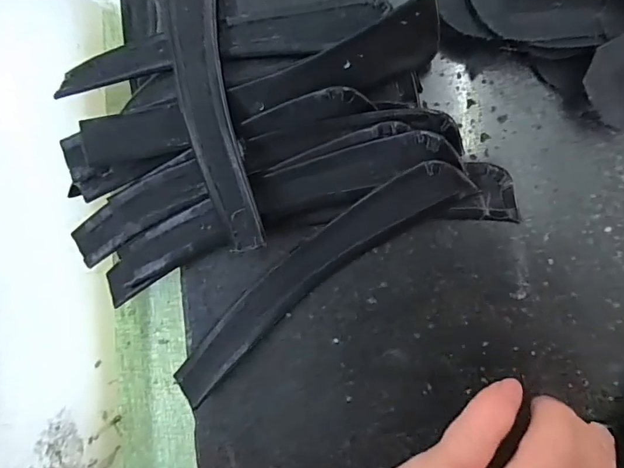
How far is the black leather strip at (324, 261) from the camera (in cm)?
19.3
